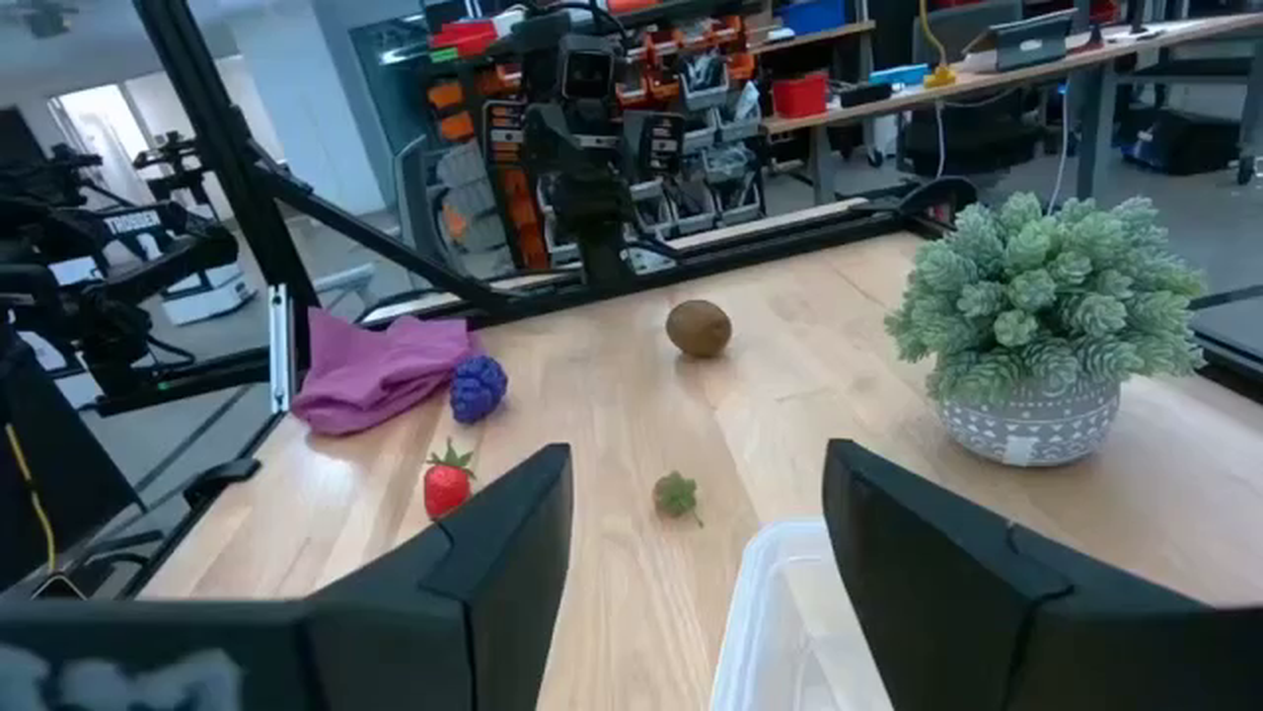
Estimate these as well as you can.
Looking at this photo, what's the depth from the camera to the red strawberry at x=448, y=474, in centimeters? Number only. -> 44.3
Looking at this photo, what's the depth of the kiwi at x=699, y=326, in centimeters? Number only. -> 55.1
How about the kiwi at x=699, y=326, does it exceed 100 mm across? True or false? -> False.
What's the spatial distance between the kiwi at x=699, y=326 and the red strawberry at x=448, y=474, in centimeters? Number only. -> 24.0
